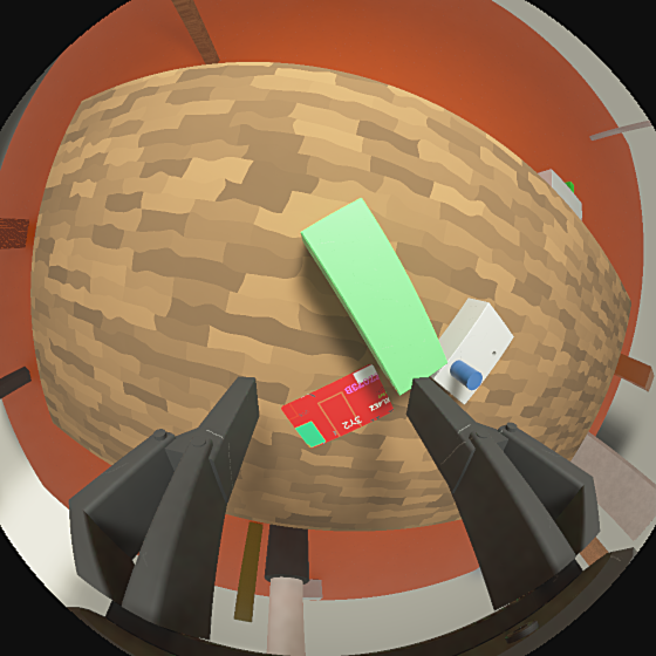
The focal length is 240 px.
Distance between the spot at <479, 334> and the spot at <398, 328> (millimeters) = 79
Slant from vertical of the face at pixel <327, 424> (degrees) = 90
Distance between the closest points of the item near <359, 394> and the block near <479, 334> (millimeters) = 35
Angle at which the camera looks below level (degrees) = 76
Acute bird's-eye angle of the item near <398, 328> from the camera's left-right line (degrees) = 58
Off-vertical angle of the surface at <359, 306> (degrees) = 90
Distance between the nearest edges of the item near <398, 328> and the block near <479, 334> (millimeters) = 10
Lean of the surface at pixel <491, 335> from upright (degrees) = 90
